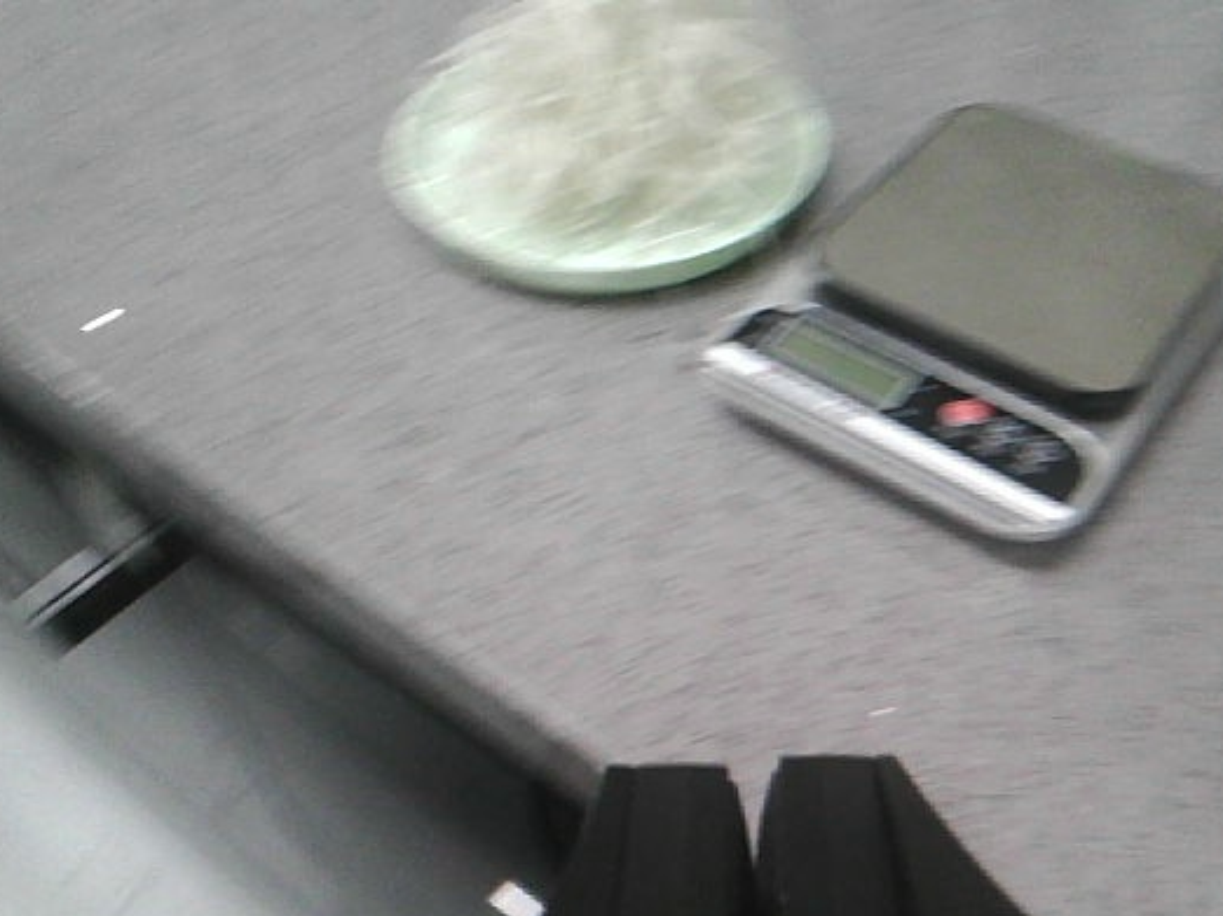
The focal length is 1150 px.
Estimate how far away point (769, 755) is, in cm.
34.4
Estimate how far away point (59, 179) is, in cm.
51.4
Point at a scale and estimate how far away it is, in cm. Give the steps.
Position in the image: (996, 322)
Edge pixels: (848, 205), (1155, 423)
Span in the image = √((1155 - 848)² + (423 - 205)²) = 377 px
Real span ≈ 14.5 cm
Depth = focal length × real span / span in the image = 1150 × 14.5 / 377 = 44.2 cm
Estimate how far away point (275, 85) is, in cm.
56.7
